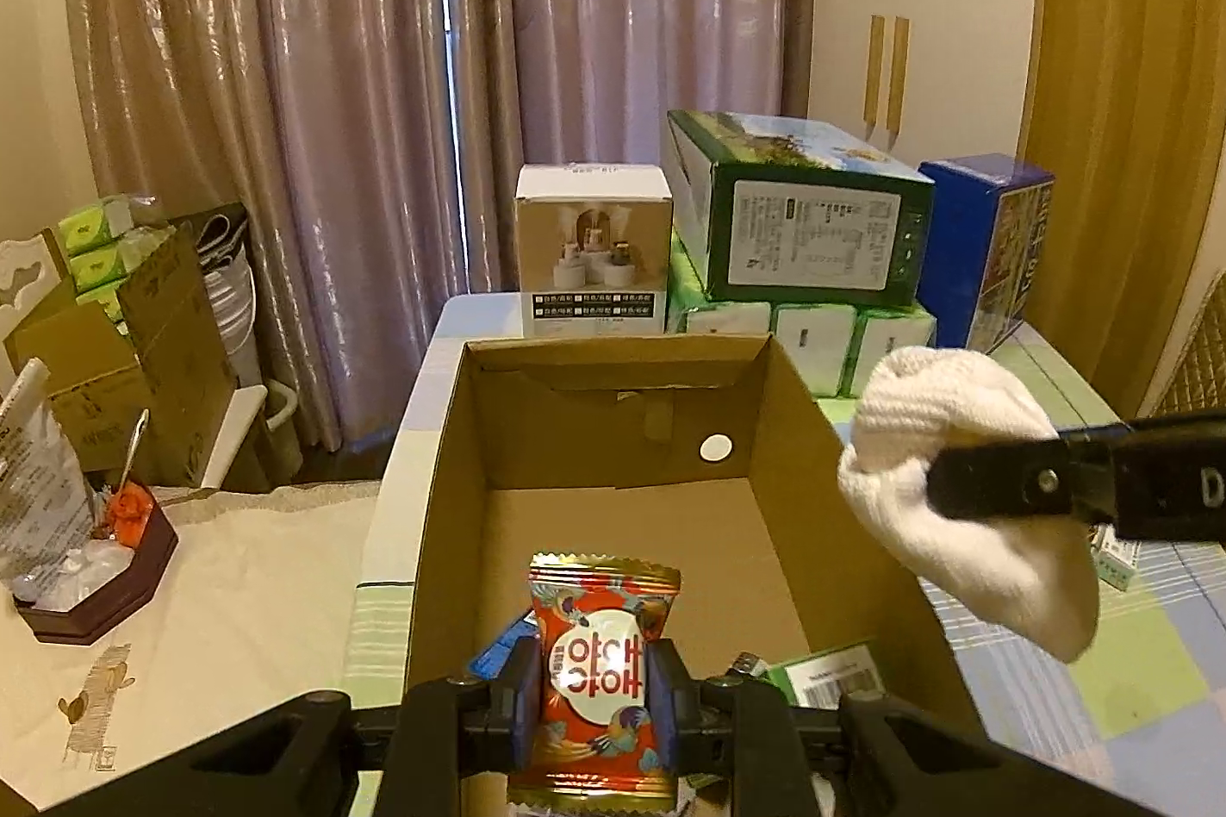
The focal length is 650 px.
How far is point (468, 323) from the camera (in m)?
0.702
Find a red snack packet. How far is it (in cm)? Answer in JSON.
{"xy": [598, 608], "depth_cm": 15.1}
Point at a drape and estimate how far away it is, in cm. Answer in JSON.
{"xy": [622, 36], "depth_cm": 116.2}
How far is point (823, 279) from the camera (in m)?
0.519
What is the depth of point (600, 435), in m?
0.463
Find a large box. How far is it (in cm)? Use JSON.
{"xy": [991, 215], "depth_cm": 48.9}
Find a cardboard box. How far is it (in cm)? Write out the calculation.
Location: (594, 227)
Edge pixels: (518, 251), (669, 249)
Size in pixels = √((669 - 518)² + (251 - 249)²) = 151 px
Real size ≈ 13.0 cm
Depth = focal length × real size / size in pixels = 650 × 13.0 / 151 = 56.0 cm
